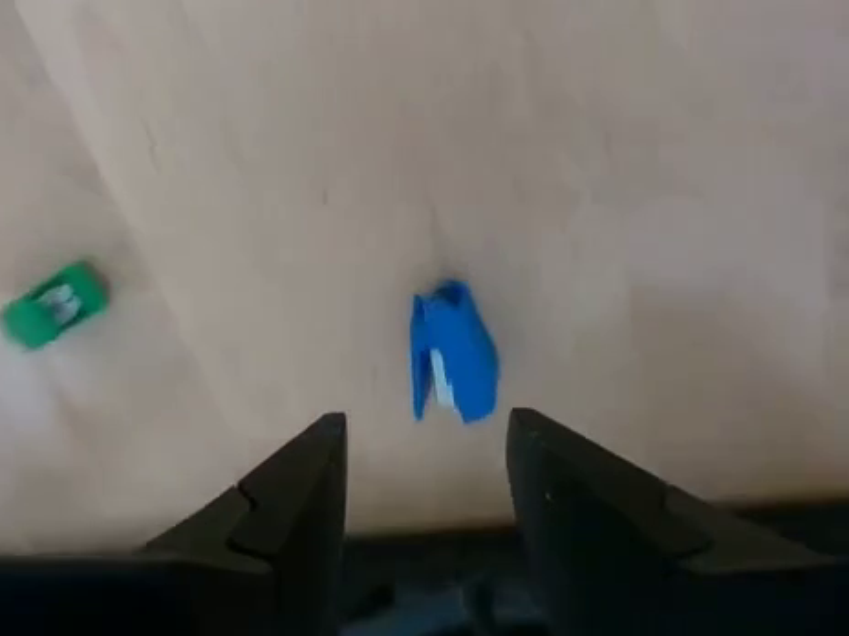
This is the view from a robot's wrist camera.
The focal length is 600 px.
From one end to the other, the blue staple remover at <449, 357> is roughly 4 centimetres.
